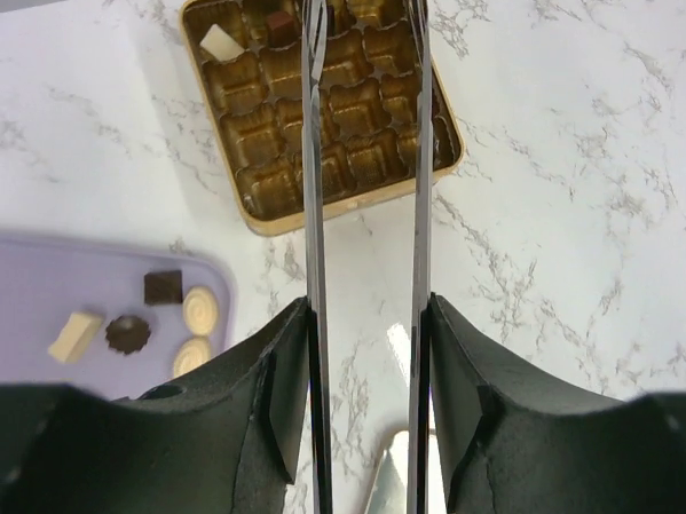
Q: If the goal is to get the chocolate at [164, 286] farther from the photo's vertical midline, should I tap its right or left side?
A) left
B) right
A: B
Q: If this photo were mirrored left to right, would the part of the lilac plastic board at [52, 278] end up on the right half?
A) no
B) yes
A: B
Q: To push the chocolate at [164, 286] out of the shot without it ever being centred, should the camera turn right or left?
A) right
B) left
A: A
